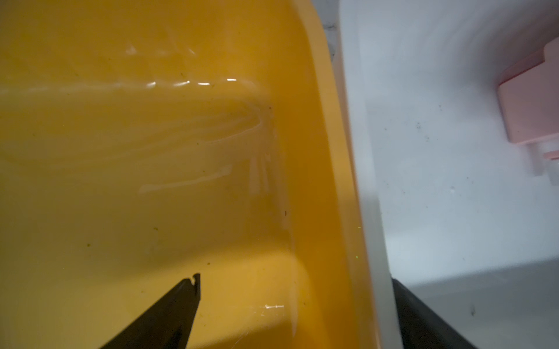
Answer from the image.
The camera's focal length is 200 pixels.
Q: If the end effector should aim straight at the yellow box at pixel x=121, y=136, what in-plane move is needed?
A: left 10.8 centimetres; up 5.3 centimetres
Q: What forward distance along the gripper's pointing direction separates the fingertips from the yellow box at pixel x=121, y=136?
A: about 6.3 centimetres
